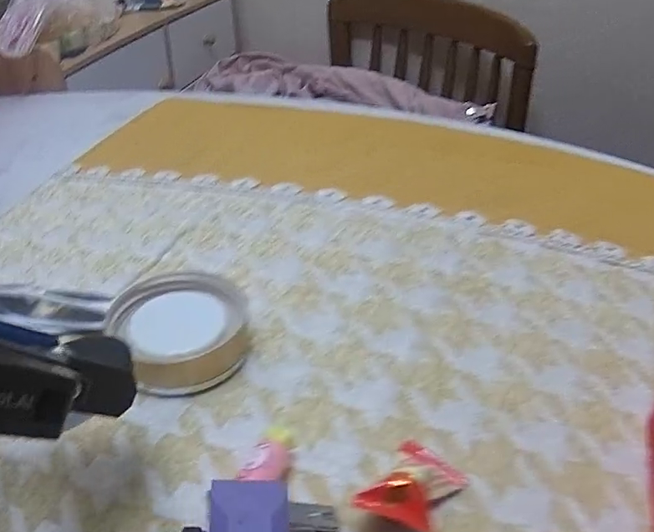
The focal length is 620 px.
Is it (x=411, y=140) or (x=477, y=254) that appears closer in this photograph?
(x=477, y=254)

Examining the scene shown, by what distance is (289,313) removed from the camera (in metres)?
0.363

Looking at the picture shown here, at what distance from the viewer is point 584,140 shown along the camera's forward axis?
48.05 inches

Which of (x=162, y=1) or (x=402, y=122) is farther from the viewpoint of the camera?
(x=162, y=1)

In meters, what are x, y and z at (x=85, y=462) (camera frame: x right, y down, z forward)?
(-0.115, 0.091, 0.270)

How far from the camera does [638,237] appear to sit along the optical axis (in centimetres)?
44.5

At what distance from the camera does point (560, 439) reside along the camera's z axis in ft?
0.939

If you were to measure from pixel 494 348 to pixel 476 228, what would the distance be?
0.412 ft

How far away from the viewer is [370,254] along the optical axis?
41.2cm

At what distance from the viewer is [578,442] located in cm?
28.4

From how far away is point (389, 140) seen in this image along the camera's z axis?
56.5 cm

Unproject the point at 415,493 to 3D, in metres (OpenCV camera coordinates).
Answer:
(0.037, 0.089, 0.236)

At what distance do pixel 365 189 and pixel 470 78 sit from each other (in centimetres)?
74.4

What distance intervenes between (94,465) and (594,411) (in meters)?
0.255

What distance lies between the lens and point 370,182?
495 millimetres

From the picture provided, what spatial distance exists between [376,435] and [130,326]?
0.467ft

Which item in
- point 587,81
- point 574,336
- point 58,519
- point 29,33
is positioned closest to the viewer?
point 58,519

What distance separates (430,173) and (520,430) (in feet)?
0.884

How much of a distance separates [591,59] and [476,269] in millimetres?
950

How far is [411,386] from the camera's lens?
0.314 metres

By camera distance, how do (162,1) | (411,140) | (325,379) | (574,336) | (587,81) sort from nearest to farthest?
(325,379) → (574,336) → (411,140) → (162,1) → (587,81)

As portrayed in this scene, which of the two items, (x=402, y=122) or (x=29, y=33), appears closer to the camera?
(x=402, y=122)

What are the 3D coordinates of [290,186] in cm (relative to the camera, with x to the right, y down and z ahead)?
(-2.8, -6.3, 49.1)
